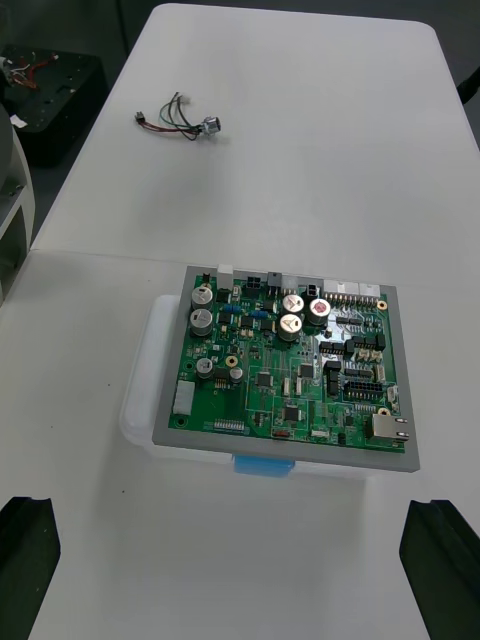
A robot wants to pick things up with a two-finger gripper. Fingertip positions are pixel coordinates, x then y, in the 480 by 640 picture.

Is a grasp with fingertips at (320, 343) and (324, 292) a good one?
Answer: Yes

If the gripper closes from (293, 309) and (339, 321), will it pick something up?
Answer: No

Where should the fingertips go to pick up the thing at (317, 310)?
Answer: [[315, 336], [316, 296]]

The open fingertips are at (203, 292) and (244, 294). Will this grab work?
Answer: No

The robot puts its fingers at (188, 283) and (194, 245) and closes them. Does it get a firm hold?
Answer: No

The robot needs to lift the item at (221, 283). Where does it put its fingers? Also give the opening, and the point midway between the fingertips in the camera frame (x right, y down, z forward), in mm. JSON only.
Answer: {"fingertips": [[205, 278], [245, 282]], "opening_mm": 35, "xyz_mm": [-8, -36, 349]}

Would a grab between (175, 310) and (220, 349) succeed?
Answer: Yes

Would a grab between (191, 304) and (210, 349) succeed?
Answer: No

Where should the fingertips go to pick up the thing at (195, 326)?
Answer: [[178, 326], [225, 326]]

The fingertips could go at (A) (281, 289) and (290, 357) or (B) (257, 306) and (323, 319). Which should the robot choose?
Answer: A

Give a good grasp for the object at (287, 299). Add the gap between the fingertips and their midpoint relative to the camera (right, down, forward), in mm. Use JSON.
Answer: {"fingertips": [[279, 354], [299, 290]], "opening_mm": 66, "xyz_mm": [46, 0, 331]}

